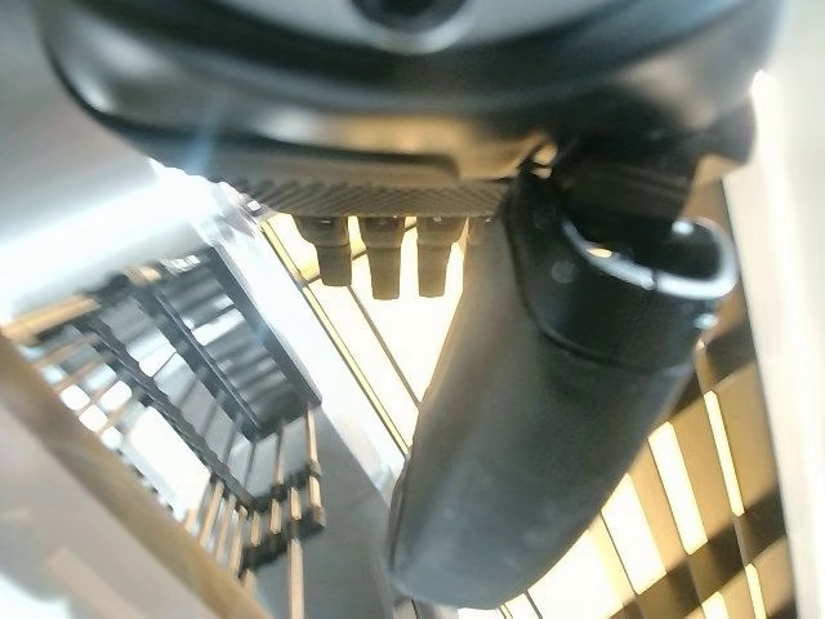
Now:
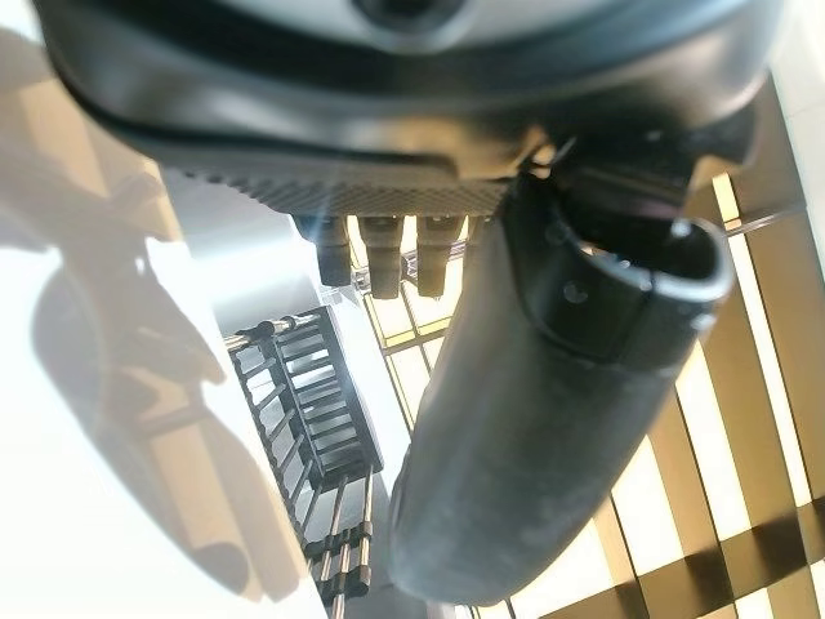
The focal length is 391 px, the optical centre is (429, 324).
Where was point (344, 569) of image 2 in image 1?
[294, 513]
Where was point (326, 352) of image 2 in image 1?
[228, 298]
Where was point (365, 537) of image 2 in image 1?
[313, 476]
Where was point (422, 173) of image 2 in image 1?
on the gripper
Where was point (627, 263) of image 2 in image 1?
on the gripper
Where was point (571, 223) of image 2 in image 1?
on the gripper
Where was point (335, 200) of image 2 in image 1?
on the gripper
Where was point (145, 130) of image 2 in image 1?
on the gripper
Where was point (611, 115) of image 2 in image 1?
on the gripper
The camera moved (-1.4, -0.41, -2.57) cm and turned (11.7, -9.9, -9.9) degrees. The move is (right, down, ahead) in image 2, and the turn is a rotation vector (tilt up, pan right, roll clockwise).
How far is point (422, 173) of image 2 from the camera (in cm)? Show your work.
Match in image 1: it moves with the camera, so can't triangulate
Depth ~ 6.1 cm
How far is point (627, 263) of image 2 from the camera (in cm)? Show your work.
Match in image 1: it moves with the camera, so can't triangulate
Depth ~ 4.7 cm
